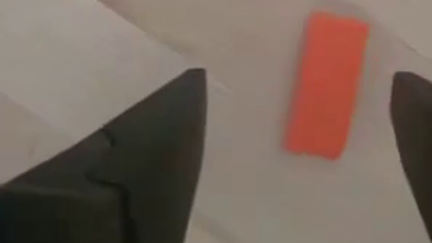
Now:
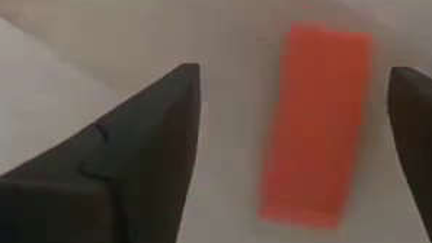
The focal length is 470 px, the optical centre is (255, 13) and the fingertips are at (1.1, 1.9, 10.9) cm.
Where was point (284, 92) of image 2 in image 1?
[305, 60]
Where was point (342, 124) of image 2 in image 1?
[346, 85]
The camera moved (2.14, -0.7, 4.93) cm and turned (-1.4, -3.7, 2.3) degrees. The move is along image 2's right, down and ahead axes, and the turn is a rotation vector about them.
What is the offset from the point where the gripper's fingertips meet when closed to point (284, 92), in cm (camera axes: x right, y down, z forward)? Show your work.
Match in image 1: (305, 60)
Lens distortion: small
Corrected for the turn = (305, 60) rotated by (1.4, 3.7, -2.3) degrees = (337, 46)
Shift in x = 337 − 284 = 53 px
Pixels from centre = 337 − 255 = 82 px
Depth = (focal length × move right − pixels from centre × move ahead) ÷ shift = (470 × 2.14 − 82 × 4.93) ÷ 53 = (1005.8 − 404.26) ÷ 53 = 601.54 ÷ 53 = 11.3 cm
Right of the camera = (x − centre x) × depth ÷ focal length = (284 − 255) × 11.3 ÷ 470 = 0.7 cm
Down from the camera = (y − centre y) × depth ÷ focal length = (92 − 13) × 11.3 ÷ 470 = 1.9 cm
Offset = (right, down, depth) − fingertips = (0.7, 1.9, 11.3) − (1.1, 1.9, 10.9) = (-0.4, 0.0, 0.4) cm
Is that point where the fingertips would close? yes
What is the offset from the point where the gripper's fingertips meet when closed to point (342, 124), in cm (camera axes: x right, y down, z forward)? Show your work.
Match in image 1: (346, 85)
Lens distortion: small
Corrected for the turn = (346, 85) rotated by (1.4, 3.7, -2.3) degrees = (380, 70)
Shift in y = 70 − 124 = -54 px
Pixels from centre = 70 − 13 = 57 px
Depth = (focal length × move down − pixels from centre × move ahead) ÷ shift = (470 × (-0.7) − 57 × 4.93) ÷ (-54) = (-329 − 281.01) ÷ (-54) = -610.01 ÷ (-54) = 11.3 cm
Right of the camera = (x − centre x) × depth ÷ focal length = (342 − 255) × 11.3 ÷ 470 = 2.1 cm
Down from the camera = (y − centre y) × depth ÷ focal length = (124 − 13) × 11.3 ÷ 470 = 2.7 cm
Offset = (right, down, depth) − fingertips = (2.1, 2.7, 11.3) − (1.1, 1.9, 10.9) = (1.0, 0.8, 0.4) cm
Is that point where the fingertips would close? yes
